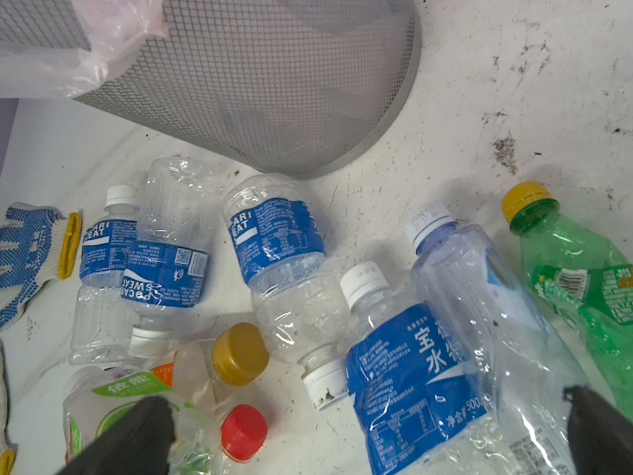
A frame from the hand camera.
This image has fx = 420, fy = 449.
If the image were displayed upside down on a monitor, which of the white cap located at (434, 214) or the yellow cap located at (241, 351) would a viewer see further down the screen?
the white cap
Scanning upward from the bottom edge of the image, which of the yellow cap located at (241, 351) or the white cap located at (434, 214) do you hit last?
the white cap
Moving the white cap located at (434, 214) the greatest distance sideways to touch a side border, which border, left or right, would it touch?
left
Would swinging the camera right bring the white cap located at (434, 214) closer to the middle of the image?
yes
